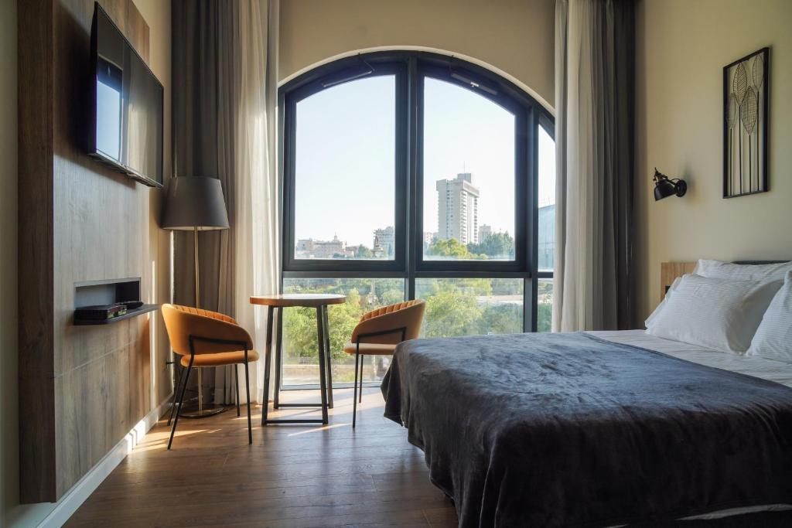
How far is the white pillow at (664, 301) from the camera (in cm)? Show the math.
Edge pixels: (679, 277), (645, 328)
Actual size ≈ 37.1 cm
Apparent size = √((679 − 645)² + (328 − 277)²) = 61 px
Focal length ≈ 500 px
Distance from the camera = focal length × actual size / apparent size = 500 × 37.1 / 61 = 304.1 cm
